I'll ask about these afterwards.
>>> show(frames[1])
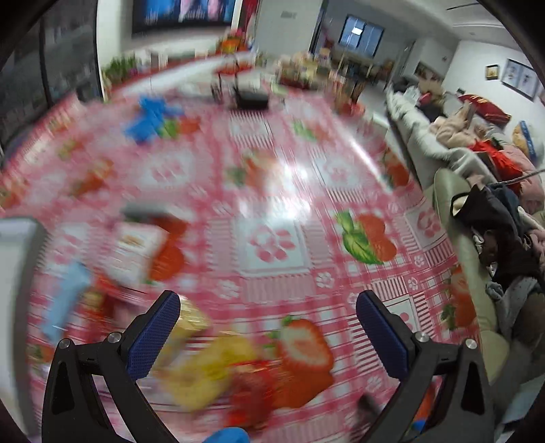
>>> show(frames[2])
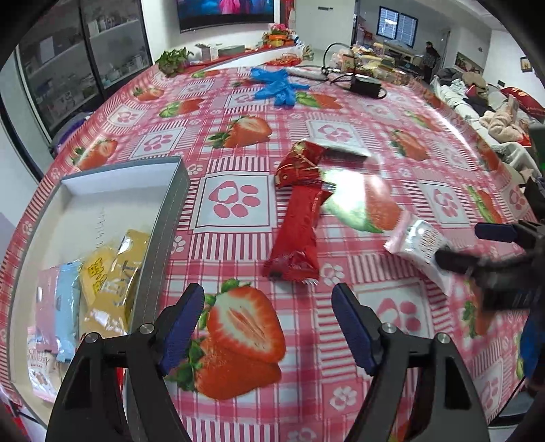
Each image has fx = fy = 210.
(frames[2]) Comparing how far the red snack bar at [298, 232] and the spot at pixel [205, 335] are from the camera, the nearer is the spot at pixel [205, 335].
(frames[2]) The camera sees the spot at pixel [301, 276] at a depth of 14.1 cm.
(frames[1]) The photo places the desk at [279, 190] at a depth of 26.8 cm.
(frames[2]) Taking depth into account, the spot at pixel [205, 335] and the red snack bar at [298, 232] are 9.9 cm apart.
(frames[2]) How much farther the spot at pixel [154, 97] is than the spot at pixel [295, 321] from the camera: 23.9 cm.
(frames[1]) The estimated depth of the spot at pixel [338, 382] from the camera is 15.0 cm.
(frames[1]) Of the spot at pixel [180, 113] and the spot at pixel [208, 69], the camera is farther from the spot at pixel [208, 69].
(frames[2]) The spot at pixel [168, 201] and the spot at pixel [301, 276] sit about 11.6 cm from each other.
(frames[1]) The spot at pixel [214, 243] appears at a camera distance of 21.1 cm.
